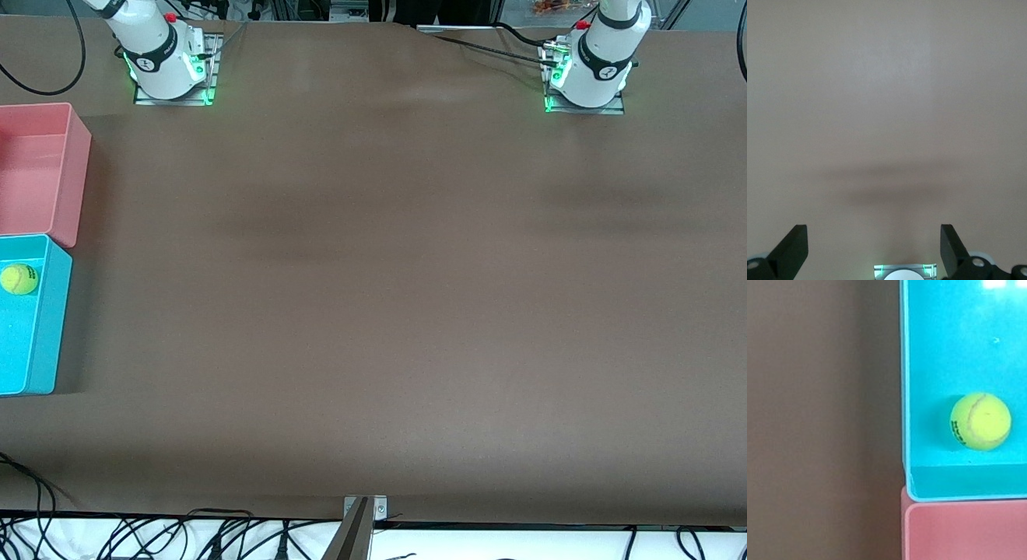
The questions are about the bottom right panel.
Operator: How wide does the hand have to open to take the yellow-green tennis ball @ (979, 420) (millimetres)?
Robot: 65 mm.
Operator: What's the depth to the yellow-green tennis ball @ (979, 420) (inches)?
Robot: 20.1 in.
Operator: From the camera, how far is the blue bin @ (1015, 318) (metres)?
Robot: 0.558 m.
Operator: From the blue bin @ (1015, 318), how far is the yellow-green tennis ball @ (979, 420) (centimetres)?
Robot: 14.2 cm.
